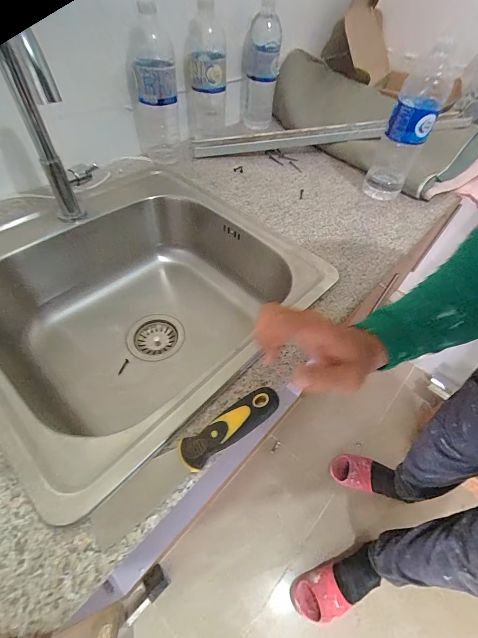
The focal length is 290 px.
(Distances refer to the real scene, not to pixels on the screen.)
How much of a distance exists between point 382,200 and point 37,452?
71.5cm

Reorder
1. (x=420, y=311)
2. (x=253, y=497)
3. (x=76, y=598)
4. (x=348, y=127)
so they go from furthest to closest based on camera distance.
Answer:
(x=253, y=497)
(x=348, y=127)
(x=420, y=311)
(x=76, y=598)

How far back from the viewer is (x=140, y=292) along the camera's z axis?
0.637 meters

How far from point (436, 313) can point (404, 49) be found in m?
1.290

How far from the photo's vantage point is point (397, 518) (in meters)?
1.031

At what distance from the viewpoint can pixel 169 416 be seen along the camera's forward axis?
316 millimetres

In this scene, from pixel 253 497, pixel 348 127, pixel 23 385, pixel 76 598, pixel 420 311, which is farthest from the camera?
pixel 253 497

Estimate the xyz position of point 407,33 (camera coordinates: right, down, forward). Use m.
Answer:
(0.603, -1.020, 1.047)

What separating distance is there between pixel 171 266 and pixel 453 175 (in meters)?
0.694

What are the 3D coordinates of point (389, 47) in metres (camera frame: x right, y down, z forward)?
(0.526, -0.947, 1.023)

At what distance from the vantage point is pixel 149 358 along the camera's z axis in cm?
54.4

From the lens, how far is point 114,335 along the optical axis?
22.44 inches

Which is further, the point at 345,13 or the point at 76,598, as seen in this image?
the point at 345,13

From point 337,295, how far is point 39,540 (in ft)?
1.444

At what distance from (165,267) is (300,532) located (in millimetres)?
972

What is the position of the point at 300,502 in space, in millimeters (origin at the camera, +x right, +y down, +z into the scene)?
(222, 660, 1055)

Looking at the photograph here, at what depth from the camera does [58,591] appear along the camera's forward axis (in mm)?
229

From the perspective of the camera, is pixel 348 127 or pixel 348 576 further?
pixel 348 576

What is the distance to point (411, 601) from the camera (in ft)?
2.945

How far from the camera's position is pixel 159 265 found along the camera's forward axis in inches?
25.70

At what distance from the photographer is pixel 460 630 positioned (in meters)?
0.849

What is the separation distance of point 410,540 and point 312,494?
0.369 m

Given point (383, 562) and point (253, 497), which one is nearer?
point (383, 562)
